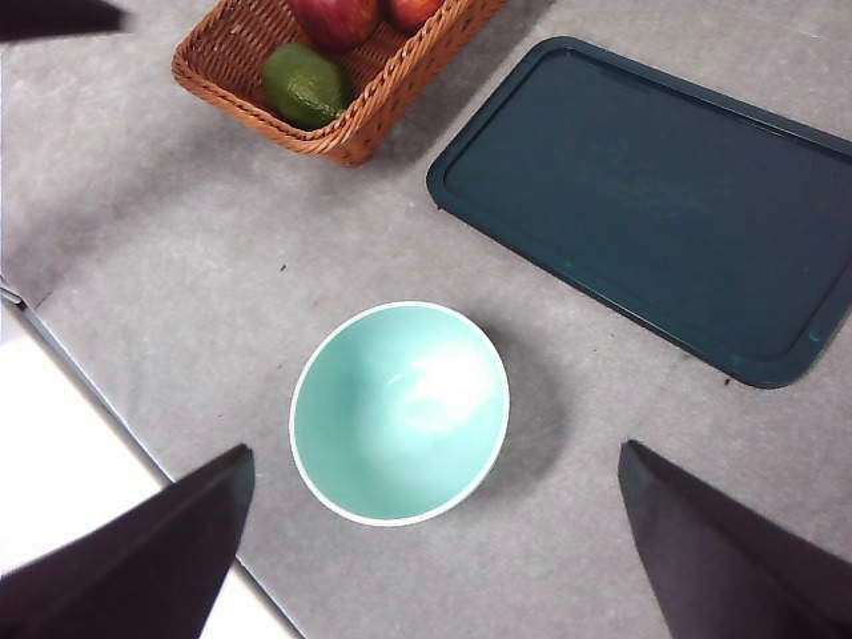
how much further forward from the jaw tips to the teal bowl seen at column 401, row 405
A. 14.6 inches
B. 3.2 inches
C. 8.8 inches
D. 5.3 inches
C
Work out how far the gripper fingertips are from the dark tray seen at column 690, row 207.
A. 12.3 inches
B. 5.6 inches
A
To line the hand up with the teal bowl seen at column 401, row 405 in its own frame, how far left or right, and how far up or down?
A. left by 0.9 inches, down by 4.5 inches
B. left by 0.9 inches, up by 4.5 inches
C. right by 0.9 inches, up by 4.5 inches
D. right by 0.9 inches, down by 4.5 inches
A
